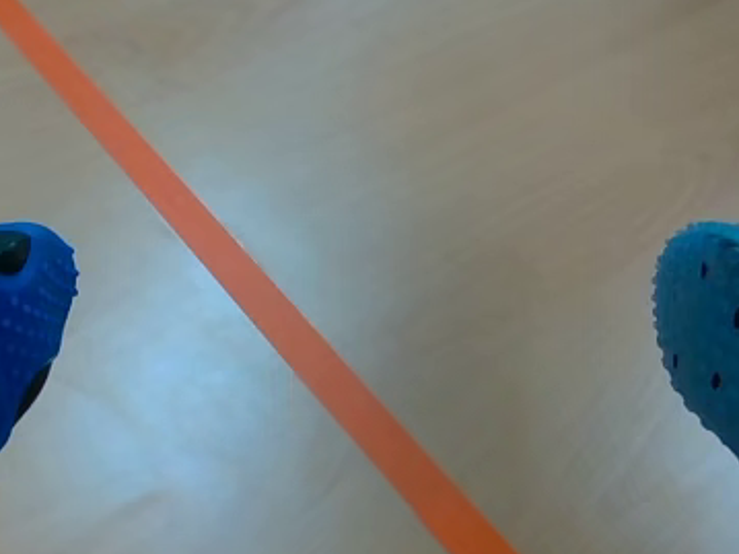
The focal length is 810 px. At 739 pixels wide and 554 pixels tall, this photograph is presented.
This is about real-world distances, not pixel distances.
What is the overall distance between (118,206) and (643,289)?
0.789ft

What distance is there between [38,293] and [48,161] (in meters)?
0.28

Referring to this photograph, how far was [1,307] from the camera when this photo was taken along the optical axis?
96 mm

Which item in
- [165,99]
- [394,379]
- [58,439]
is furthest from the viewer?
[165,99]

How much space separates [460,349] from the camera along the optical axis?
1.123 feet

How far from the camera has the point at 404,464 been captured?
308mm

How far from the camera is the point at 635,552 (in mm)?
307

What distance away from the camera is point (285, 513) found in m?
0.29

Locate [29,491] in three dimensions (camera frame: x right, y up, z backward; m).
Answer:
(-0.116, -0.073, -0.272)

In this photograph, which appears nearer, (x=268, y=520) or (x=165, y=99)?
(x=268, y=520)

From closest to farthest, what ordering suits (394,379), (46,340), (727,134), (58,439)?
(46,340), (58,439), (394,379), (727,134)

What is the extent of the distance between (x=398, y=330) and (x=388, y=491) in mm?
69

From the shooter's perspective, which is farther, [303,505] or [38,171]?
[38,171]

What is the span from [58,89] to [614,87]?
306mm

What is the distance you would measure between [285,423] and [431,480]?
0.189 feet

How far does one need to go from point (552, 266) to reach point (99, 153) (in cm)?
21.5

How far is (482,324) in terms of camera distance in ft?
1.16

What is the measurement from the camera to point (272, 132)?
39.3 cm

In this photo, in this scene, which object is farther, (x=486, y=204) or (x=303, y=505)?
(x=486, y=204)

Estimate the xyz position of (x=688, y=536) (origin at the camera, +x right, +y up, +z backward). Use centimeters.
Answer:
(11.7, -9.6, -31.6)

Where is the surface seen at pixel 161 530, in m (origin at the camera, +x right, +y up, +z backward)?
(-0.071, -0.086, -0.274)

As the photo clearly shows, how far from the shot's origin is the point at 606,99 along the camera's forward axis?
0.46 metres

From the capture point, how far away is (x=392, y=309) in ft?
1.14
